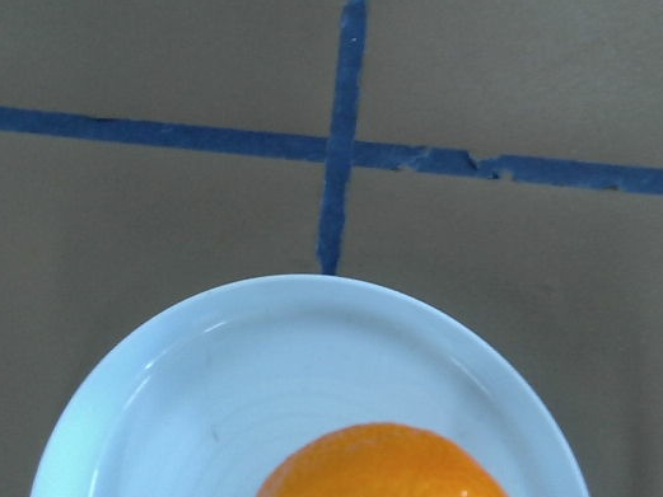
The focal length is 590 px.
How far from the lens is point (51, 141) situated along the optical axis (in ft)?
0.768

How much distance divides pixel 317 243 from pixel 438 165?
0.053 meters

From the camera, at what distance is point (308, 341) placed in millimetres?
207

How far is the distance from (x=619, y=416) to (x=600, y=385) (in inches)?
0.47

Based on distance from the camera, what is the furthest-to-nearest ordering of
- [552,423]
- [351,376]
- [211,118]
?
[211,118] → [351,376] → [552,423]

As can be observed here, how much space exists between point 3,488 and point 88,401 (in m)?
0.059

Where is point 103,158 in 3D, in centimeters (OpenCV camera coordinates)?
(-8.9, -3.5, 23.1)

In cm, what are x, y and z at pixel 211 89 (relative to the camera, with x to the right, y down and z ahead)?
(-4.6, -6.2, 22.9)

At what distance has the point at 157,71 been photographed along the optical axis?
0.232m

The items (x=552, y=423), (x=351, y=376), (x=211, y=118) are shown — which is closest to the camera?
(x=552, y=423)

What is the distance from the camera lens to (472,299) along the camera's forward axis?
0.211 meters

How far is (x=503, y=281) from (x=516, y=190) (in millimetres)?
34

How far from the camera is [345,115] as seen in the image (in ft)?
0.729

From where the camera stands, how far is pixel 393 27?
0.732 feet

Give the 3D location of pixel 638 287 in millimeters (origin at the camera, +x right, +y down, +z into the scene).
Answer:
(107, 14, 205)

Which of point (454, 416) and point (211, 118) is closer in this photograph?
point (454, 416)

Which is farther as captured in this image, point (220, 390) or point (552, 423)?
point (220, 390)

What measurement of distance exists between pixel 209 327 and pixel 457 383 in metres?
0.088

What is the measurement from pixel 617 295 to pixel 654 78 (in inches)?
3.14

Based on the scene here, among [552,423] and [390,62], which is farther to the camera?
[390,62]

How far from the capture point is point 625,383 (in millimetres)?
203

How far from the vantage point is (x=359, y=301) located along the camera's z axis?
0.200 metres

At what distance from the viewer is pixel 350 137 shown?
221mm
